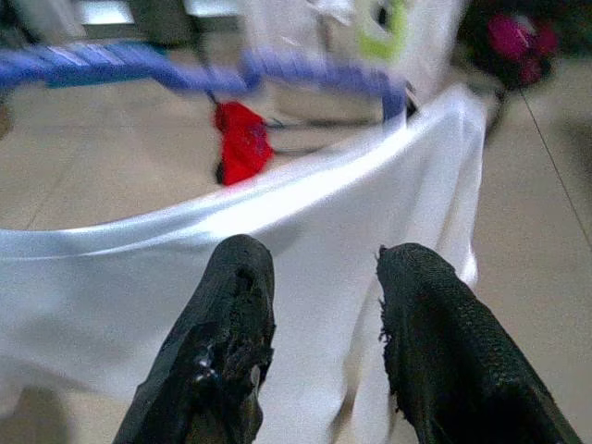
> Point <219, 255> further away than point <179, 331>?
yes
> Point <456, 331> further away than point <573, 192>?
no
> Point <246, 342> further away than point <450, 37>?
no
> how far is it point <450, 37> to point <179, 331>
101.8 centimetres
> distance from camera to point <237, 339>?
6.4 centimetres
